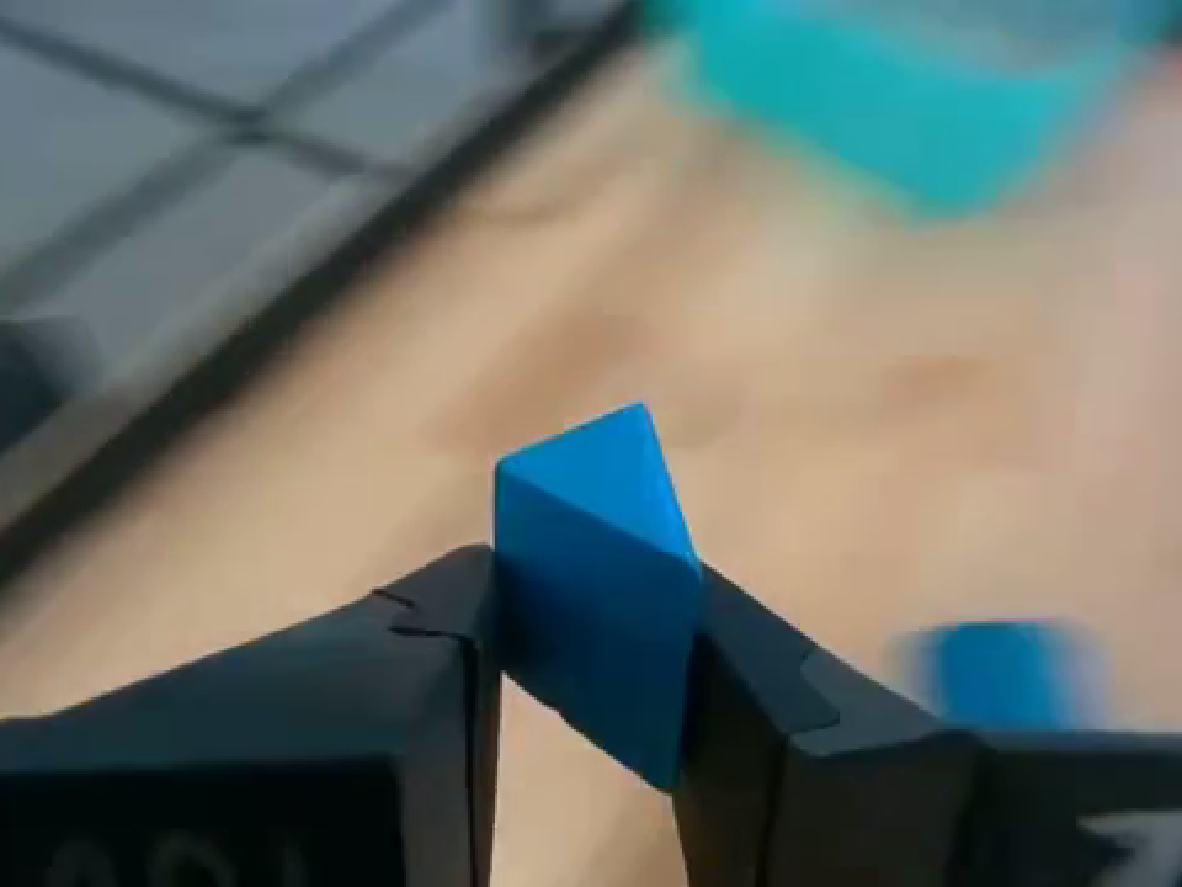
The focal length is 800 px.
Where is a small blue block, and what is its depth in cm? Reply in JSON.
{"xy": [597, 558], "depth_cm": 8.7}
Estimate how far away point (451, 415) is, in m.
0.29
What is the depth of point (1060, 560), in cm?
24.0
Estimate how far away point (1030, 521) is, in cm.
24.9
